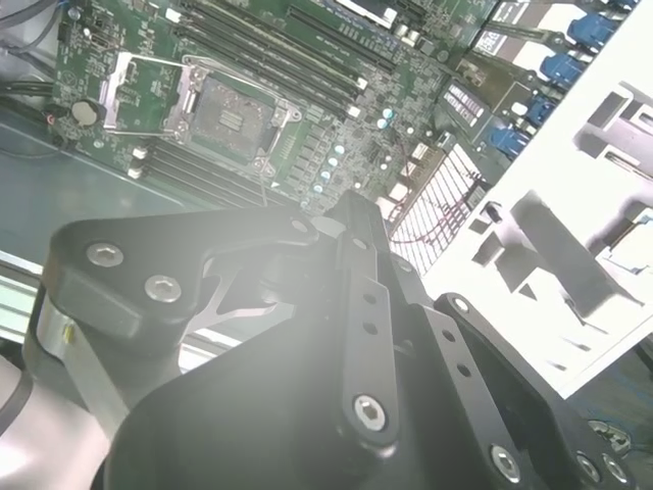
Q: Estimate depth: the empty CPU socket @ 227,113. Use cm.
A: 33.5
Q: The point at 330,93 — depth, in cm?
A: 32.4
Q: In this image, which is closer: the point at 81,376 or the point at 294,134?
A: point at 81,376
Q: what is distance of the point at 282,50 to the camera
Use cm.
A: 30.9
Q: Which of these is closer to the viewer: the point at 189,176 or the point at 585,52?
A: point at 585,52
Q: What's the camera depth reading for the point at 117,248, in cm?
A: 7.9
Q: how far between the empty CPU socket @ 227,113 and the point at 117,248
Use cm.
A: 28.0
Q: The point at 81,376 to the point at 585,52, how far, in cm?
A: 24.3
